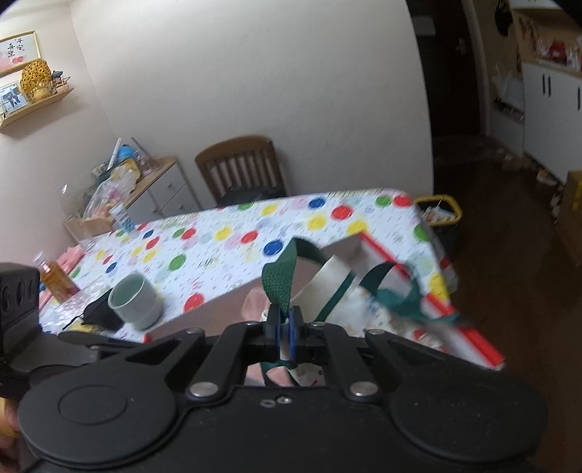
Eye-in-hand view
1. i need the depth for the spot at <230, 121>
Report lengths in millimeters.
Somewhere near 1181 mm.
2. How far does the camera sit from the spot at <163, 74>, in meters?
It's 1.037 m away.
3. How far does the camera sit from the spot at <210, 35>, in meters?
0.906 m or so.
